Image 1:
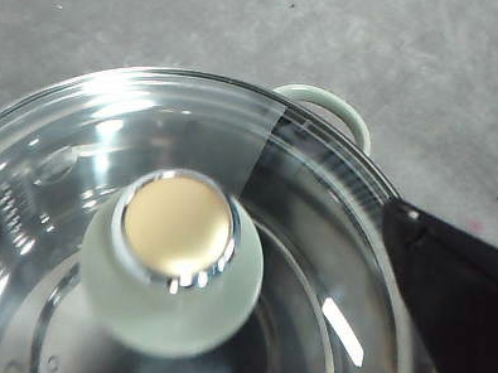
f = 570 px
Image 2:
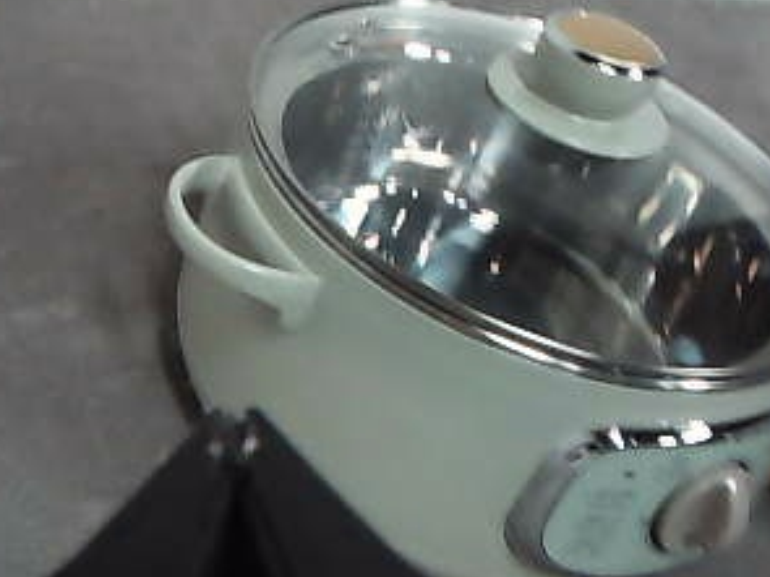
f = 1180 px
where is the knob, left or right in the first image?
Left.

